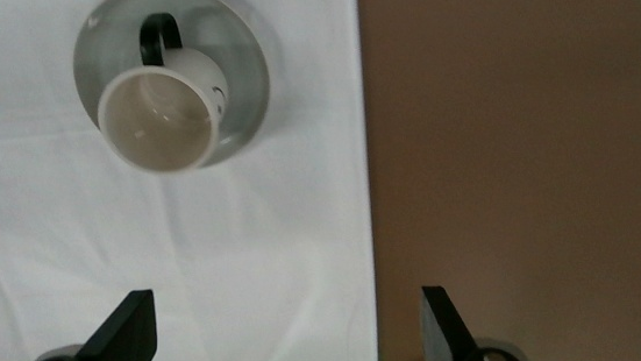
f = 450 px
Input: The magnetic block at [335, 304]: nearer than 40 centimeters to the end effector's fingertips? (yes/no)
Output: I can't see the magnetic block here.
